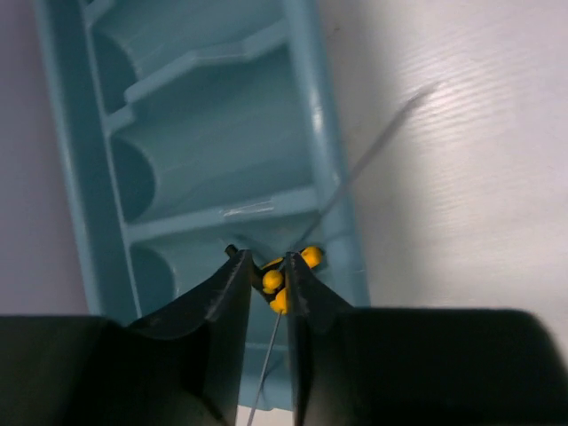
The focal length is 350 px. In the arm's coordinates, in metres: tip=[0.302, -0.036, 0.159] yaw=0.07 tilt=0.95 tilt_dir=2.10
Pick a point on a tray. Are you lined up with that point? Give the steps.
Tray: at (302, 106)
Where the gripper would land if lowered vertically: (322, 242)
Offset right in the picture: about -0.013 m
Offset up in the picture: about 0.076 m
Picture right, in the arm's axes = (cos(yaw), sin(yaw)) = (cos(0.07), sin(0.07)) = (0.998, 0.070)
Picture up, in the arm's axes = (-sin(yaw), cos(yaw)) = (-0.070, 0.998)
Move = offset right * picture right + offset up * picture up = -0.013 * (0.998, 0.070) + 0.076 * (-0.070, 0.998) = (-0.018, 0.075) m
New position = tip + move = (0.302, -0.036) + (-0.018, 0.075) = (0.284, 0.039) m
Length of the move = sqrt((-0.018)^2 + 0.075^2) = 0.077 m
Lined up (within 0.02 m)? 0.077 >= 0.02, so no
